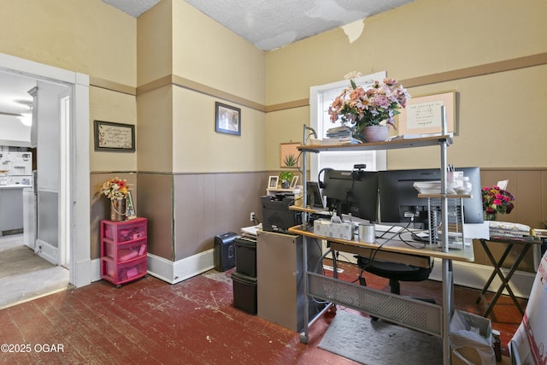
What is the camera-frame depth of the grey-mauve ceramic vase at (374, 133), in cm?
176.4
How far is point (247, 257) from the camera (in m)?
2.396
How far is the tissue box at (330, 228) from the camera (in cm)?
180.5
